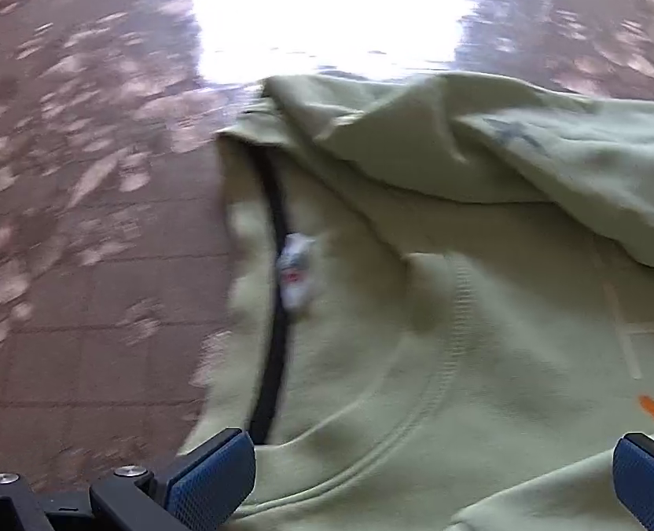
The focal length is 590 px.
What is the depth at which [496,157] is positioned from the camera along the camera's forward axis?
0.815 feet

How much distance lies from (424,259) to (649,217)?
10.0 cm

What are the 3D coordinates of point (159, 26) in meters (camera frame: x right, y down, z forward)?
(-0.120, -0.163, 0.372)

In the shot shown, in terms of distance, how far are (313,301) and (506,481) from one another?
9.7 cm

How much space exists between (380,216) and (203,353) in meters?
0.09

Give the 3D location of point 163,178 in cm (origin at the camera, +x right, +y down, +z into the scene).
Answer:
(-7.9, -4.2, 27.6)

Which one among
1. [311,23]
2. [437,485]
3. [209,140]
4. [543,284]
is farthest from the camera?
[311,23]

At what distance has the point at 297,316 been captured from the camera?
0.22 meters

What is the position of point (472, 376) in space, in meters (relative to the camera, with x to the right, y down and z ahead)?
(0.051, 0.040, 0.204)

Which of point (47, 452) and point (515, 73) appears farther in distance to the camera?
point (515, 73)

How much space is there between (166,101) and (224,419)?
0.633 ft

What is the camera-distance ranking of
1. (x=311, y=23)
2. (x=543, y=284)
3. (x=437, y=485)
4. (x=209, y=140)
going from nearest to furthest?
(x=437, y=485)
(x=543, y=284)
(x=209, y=140)
(x=311, y=23)

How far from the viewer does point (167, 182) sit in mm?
274

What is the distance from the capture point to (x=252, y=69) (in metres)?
0.33

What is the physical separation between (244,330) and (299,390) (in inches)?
1.30

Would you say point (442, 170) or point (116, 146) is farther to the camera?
point (116, 146)

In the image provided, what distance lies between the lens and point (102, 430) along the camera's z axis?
0.20 m

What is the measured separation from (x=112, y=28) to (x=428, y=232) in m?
0.28

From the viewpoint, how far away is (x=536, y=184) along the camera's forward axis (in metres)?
0.25

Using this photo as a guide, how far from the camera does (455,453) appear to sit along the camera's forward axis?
0.19 metres

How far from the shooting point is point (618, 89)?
33.0 cm

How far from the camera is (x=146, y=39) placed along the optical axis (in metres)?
0.36

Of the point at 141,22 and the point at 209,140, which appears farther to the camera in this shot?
the point at 141,22
